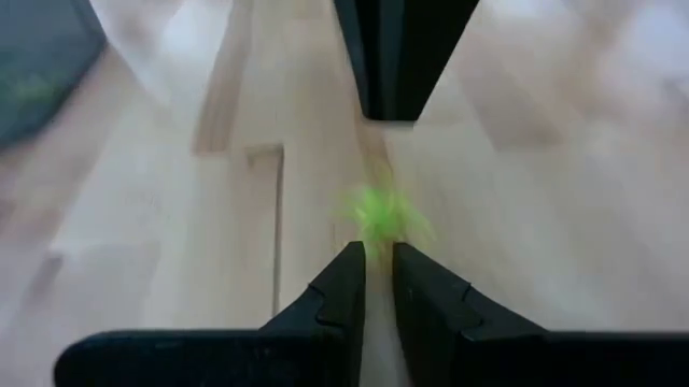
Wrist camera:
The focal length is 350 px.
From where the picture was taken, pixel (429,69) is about 111 millimeters away.
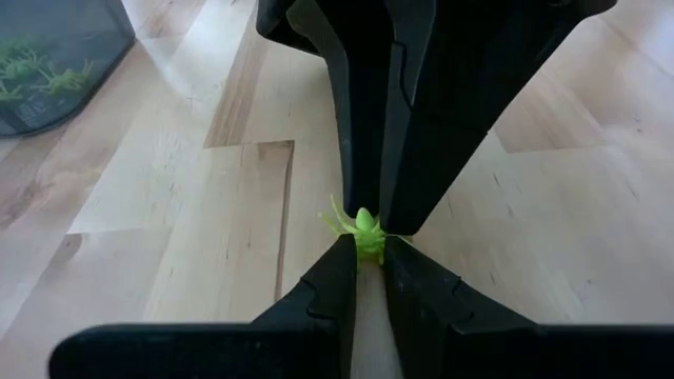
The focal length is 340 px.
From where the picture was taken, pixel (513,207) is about 118 millimeters away.
